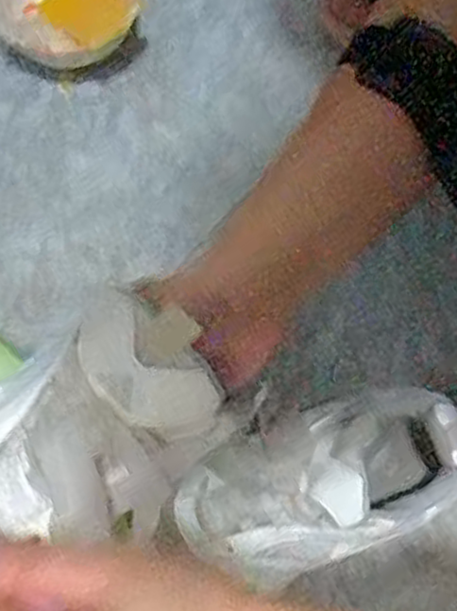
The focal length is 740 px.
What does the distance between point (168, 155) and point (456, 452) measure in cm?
31.6

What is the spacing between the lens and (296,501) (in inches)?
16.64

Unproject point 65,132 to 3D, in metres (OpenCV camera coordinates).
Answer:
(-0.131, -0.140, 0.596)

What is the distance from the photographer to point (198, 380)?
0.949ft

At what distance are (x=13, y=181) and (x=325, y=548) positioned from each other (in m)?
0.360

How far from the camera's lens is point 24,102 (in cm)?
61.0

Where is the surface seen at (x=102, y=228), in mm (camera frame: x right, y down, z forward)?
(-97, -60, 573)

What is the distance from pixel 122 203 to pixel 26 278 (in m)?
0.092

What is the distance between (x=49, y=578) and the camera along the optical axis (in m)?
0.259

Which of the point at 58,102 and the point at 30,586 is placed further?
the point at 58,102

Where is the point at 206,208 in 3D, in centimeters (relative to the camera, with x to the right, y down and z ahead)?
(-1.7, -7.6, 57.3)

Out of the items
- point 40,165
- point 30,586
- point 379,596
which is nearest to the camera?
point 30,586

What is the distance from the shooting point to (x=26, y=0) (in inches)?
23.24

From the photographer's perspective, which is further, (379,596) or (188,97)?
(188,97)

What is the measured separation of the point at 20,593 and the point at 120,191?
1.226 ft

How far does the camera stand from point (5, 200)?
0.581m

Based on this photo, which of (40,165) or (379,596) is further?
(40,165)

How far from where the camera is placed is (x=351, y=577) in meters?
0.499

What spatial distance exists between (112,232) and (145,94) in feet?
0.409

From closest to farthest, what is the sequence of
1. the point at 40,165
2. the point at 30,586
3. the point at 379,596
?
the point at 30,586
the point at 379,596
the point at 40,165

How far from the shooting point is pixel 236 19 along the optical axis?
0.627m

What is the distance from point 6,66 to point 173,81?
138 millimetres

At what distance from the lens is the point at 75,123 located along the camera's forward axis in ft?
1.959
